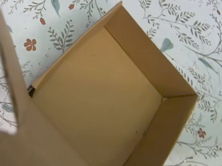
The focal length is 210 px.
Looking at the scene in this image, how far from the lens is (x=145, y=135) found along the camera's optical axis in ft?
0.950

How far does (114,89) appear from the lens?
28.2cm

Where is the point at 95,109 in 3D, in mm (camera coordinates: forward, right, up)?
(264, -21, -31)

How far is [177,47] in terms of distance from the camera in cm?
37.5

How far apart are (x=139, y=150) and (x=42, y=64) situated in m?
0.156

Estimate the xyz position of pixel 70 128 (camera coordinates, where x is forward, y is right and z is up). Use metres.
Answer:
(0.245, -0.049, -0.050)

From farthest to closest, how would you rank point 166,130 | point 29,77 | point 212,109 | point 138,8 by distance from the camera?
point 212,109 → point 138,8 → point 166,130 → point 29,77

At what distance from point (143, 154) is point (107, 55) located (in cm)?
12.3

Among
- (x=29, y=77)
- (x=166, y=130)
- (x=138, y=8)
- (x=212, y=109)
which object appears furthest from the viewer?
(x=212, y=109)

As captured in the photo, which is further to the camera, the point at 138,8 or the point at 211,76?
the point at 211,76

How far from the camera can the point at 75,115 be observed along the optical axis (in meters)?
0.251

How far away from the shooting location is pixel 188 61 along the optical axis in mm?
380

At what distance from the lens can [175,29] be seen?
383 mm

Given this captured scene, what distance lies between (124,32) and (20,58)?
5.55 inches

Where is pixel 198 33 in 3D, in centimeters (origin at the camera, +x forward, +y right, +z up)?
(40.8, 14.2, 8.1)

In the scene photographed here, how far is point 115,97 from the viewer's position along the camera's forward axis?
0.919 feet

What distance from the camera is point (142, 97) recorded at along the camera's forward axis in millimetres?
303

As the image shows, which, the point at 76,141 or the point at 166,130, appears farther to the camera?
the point at 166,130

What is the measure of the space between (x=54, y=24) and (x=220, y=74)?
0.958 feet

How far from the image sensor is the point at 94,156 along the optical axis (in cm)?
25.3

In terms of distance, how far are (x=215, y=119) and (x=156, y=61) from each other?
0.149m

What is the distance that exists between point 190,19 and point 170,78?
0.152 meters

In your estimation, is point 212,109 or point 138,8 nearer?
point 138,8
